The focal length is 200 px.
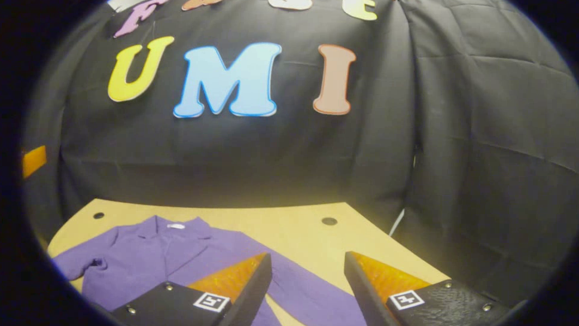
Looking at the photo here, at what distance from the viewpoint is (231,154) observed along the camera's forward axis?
60.9 centimetres

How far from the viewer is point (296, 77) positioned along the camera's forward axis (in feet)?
1.95

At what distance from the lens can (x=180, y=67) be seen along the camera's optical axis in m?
0.52

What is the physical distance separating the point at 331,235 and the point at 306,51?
69.9 cm

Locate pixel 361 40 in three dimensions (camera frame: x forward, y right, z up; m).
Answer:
(0.615, 0.286, 0.591)

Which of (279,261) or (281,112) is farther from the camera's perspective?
(281,112)

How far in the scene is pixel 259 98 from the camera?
569 mm

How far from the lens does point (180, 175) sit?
0.59 m

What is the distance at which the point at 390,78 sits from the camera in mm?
641

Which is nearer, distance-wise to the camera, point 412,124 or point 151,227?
point 151,227

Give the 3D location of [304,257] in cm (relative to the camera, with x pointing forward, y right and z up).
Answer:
(39.7, 2.9, -24.9)

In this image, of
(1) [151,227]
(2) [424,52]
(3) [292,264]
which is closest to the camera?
(3) [292,264]

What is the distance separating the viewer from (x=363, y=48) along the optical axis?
2.050 feet

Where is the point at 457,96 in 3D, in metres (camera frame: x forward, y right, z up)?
(0.453, 0.594, 0.282)

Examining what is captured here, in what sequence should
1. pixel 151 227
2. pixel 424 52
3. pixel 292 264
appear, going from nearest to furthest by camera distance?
pixel 292 264
pixel 151 227
pixel 424 52

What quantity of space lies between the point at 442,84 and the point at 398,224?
70.6cm

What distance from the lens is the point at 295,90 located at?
601 millimetres

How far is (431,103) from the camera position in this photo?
1.826ft

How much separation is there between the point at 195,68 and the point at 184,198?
516 millimetres

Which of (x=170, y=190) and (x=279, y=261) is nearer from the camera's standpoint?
(x=279, y=261)

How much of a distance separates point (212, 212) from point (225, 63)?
0.57 metres

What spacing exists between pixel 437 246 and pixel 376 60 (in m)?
0.89

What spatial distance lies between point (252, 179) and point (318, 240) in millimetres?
317
